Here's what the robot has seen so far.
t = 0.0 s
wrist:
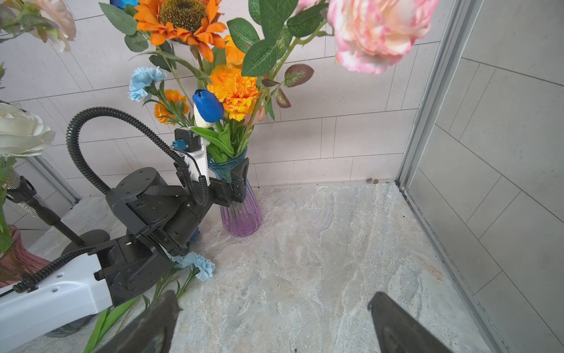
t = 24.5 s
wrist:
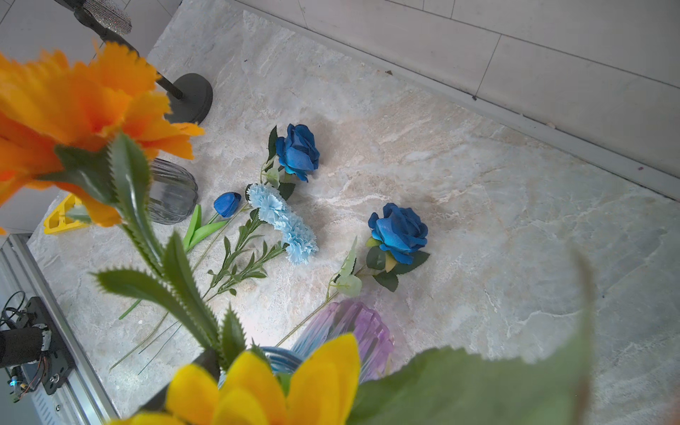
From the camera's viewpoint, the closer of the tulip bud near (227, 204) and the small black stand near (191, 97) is the tulip bud.
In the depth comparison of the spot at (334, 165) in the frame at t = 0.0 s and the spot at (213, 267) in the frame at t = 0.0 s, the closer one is the spot at (213, 267) in the frame at t = 0.0 s.
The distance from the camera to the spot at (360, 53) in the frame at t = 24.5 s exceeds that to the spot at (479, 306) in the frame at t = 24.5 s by 4.5 inches.
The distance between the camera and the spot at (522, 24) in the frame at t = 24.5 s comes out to 9.3 inches.
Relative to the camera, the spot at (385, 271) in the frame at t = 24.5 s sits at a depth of 12.9 inches.
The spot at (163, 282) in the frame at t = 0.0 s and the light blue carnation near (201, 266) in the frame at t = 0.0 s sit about 4.4 inches from each other.
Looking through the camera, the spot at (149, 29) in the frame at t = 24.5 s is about 23.6 inches away.
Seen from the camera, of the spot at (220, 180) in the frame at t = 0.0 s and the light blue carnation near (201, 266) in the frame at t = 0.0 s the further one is the light blue carnation near (201, 266) in the frame at t = 0.0 s.
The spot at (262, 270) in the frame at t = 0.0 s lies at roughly 17.6 inches from the camera.
